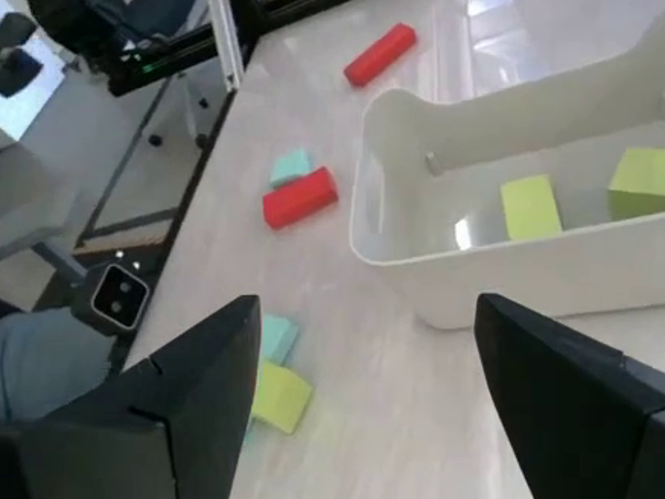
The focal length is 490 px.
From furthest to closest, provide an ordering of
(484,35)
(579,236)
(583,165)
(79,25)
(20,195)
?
(20,195), (79,25), (484,35), (583,165), (579,236)

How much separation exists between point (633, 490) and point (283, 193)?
35.8cm

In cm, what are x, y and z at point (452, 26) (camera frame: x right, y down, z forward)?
(11.6, -21.6, 47.0)

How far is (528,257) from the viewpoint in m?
0.21

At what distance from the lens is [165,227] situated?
6.804 feet

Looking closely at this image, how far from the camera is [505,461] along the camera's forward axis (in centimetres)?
23.3

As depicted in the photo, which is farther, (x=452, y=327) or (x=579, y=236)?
(x=452, y=327)

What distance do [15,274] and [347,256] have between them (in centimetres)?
274.9

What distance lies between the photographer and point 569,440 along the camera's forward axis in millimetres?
76

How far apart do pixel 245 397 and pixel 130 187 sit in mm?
2565

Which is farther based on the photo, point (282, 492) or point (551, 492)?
point (282, 492)

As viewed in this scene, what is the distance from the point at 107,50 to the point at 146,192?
169.6 centimetres

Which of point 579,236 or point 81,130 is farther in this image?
point 81,130

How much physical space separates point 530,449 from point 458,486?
0.17 m

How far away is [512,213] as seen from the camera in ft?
0.91

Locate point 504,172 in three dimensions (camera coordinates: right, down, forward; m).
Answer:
(0.115, -0.052, 0.329)

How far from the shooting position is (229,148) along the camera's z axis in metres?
0.52

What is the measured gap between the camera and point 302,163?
0.42 meters

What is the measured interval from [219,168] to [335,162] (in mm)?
142

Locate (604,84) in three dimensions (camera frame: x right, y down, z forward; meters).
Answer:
(0.160, -0.097, 0.284)

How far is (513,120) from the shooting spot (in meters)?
0.31

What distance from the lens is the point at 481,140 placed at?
1.073 feet

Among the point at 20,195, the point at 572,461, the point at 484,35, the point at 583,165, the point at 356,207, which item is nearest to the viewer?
the point at 572,461
